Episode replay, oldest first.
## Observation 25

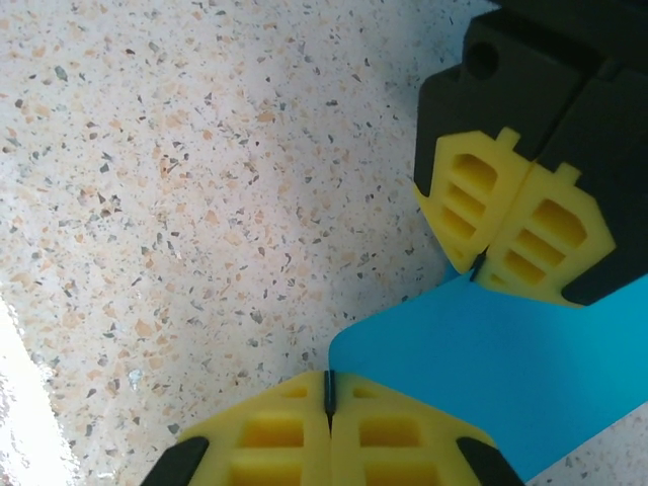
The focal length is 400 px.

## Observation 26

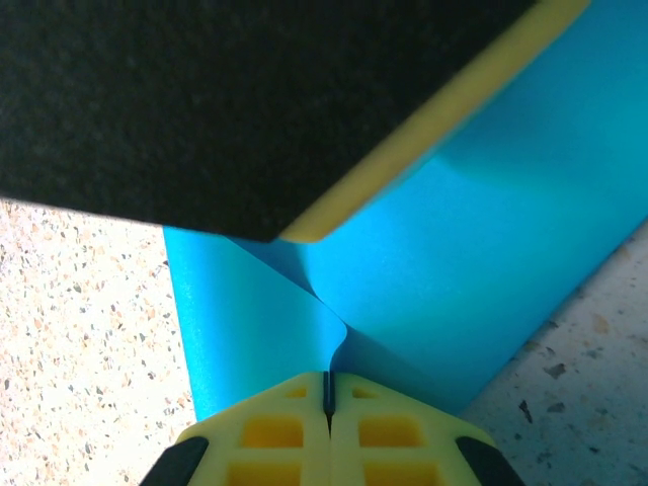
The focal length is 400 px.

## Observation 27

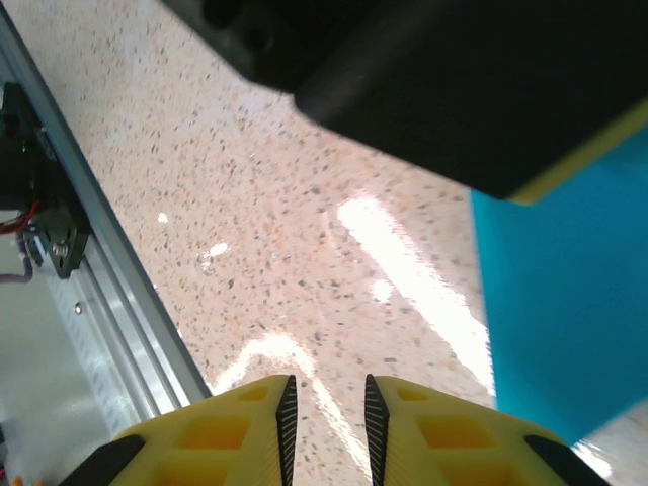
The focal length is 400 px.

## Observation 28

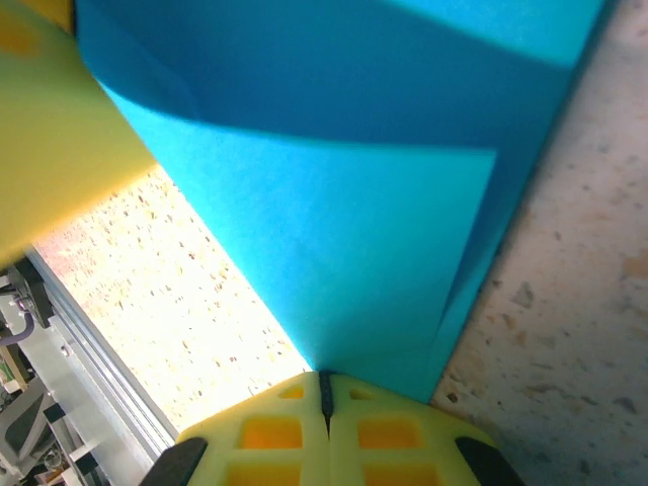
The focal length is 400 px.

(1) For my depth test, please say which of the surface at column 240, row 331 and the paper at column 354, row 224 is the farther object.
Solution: the surface at column 240, row 331
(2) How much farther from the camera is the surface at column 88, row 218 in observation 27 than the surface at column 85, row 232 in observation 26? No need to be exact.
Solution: 17 centimetres
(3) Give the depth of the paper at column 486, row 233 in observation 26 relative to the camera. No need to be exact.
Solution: 8 centimetres
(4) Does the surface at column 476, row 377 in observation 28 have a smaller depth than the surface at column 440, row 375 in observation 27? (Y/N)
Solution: Y
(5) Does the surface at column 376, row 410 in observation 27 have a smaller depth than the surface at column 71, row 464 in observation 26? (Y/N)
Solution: Y
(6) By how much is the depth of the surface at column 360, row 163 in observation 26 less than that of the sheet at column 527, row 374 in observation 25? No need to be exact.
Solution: 11 centimetres
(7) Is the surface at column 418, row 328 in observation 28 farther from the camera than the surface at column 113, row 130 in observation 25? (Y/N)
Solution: N
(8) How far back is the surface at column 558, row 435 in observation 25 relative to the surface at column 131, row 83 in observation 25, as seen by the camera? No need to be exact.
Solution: 4 centimetres
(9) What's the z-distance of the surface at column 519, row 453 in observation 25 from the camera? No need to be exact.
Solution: 15 centimetres
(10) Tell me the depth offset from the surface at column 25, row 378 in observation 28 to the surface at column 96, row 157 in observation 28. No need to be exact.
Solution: -204 centimetres
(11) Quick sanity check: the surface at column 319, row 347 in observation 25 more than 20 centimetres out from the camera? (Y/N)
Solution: N
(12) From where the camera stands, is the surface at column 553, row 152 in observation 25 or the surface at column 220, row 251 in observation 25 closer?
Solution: the surface at column 553, row 152 in observation 25
